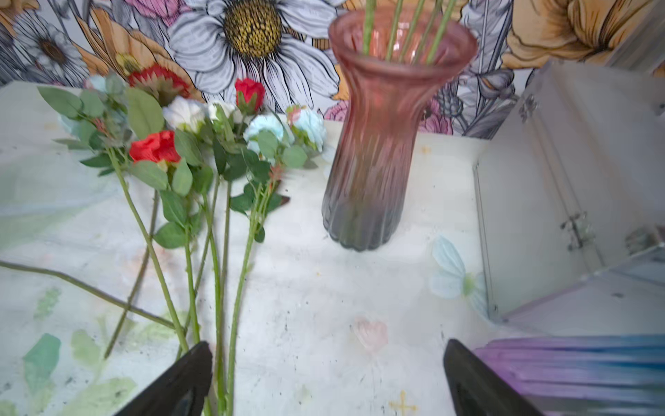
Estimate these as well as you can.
Between the spot at (50, 77) and the spot at (449, 295), the one closer to the camera is the spot at (449, 295).
The camera sees the spot at (166, 154) at a depth of 34.6 cm.
The camera is separated from the spot at (109, 162) by 36.4 cm.
Between the spot at (166, 25) and the spot at (204, 266), the one that comes first in depth is the spot at (204, 266).
The depth at the spot at (403, 353) is 24.8 cm.
The vector from the spot at (204, 266) to the spot at (50, 77) has a length of 61.7 cm.
